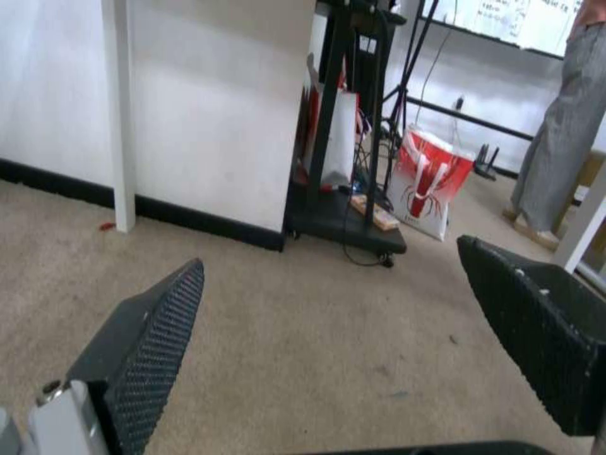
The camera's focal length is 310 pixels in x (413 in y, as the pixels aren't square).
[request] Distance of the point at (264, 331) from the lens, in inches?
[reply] 26.6 inches
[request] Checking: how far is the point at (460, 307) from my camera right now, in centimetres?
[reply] 95.5 centimetres
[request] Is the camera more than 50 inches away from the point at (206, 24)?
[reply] nope
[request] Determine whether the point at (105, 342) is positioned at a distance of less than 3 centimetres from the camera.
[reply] nope
